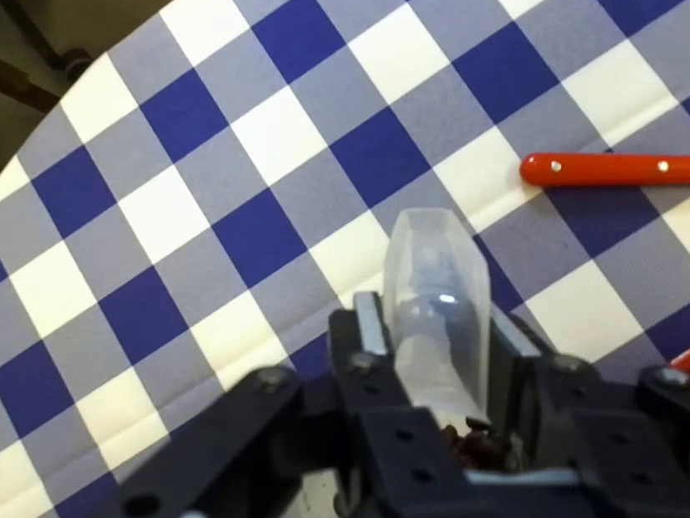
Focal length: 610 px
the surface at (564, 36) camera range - 33.6 cm.
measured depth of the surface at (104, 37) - 114.1 cm.
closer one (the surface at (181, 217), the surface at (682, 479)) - The surface at (682, 479).
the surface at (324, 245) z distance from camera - 33.9 cm.
